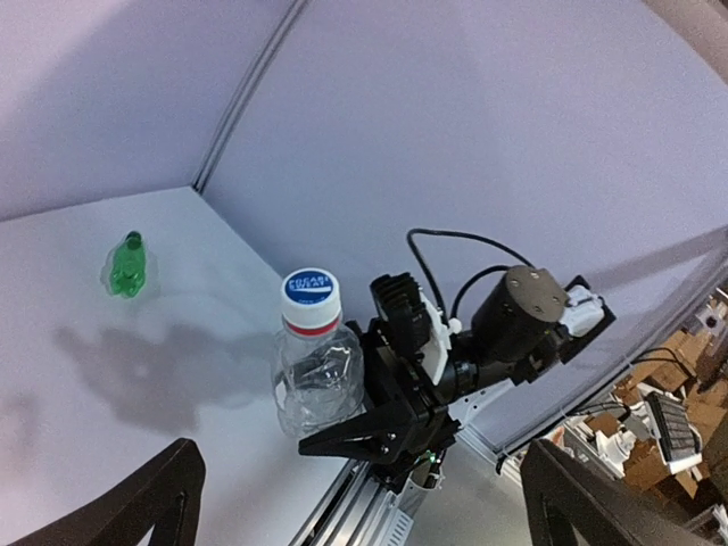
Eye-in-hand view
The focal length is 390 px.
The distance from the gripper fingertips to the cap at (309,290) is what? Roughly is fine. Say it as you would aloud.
eleven centimetres
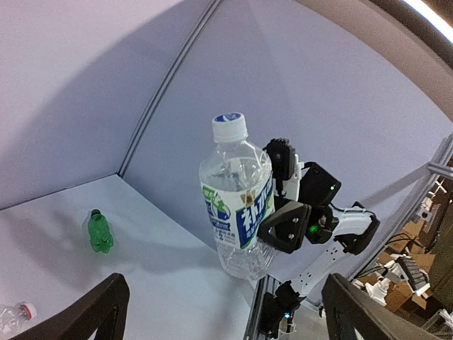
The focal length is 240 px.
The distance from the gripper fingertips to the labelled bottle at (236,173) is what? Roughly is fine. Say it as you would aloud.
thirteen centimetres
